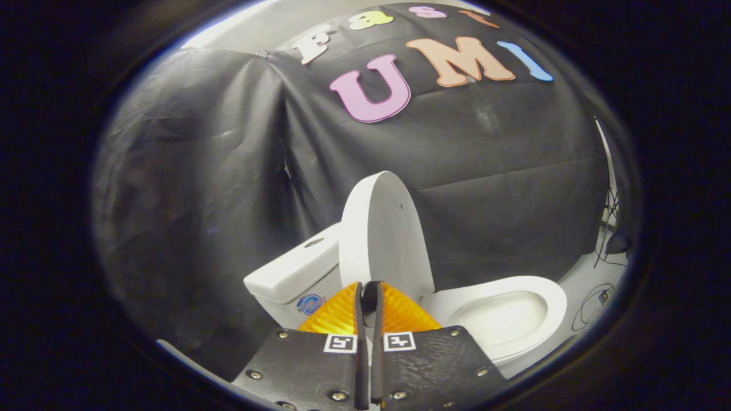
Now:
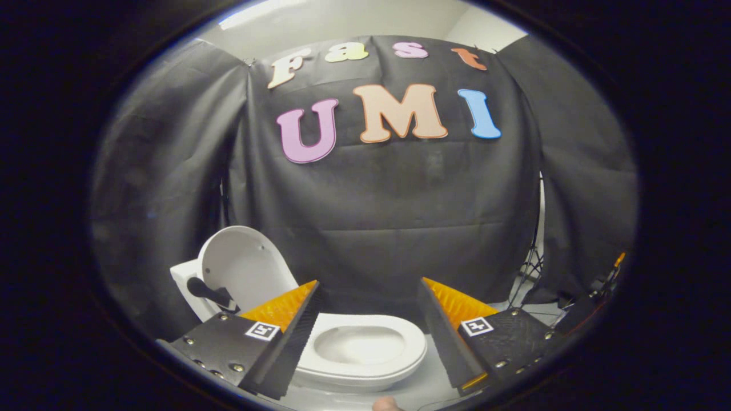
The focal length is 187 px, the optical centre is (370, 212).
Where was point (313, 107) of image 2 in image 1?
[368, 66]
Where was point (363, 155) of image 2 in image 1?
[445, 101]
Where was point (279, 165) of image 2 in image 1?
[350, 131]
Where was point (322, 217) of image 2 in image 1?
[421, 175]
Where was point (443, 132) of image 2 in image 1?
[511, 75]
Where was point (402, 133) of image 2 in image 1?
[477, 76]
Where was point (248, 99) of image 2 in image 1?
[283, 80]
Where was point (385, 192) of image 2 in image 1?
[483, 136]
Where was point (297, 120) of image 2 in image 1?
[355, 81]
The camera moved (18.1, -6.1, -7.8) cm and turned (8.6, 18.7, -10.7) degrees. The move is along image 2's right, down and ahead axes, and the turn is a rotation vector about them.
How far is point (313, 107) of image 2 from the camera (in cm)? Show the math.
In image 1: (368, 66)
Lens distortion: too large to triangulate
Depth ≈ 71.1 cm
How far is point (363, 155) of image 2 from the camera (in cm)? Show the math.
In image 1: (445, 101)
Lens distortion: too large to triangulate
Depth ≈ 71.7 cm
